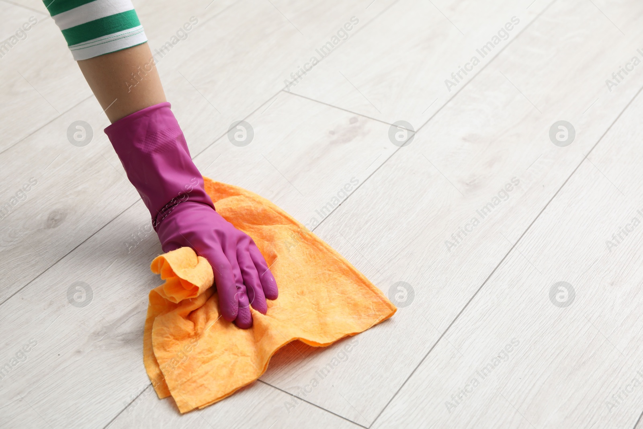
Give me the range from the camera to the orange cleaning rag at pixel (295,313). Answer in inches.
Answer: That's 37.6 in.
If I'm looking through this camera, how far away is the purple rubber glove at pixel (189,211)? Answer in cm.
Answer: Its depth is about 100.3 cm.
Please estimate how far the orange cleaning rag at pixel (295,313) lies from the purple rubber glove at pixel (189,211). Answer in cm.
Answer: About 17.7 cm.
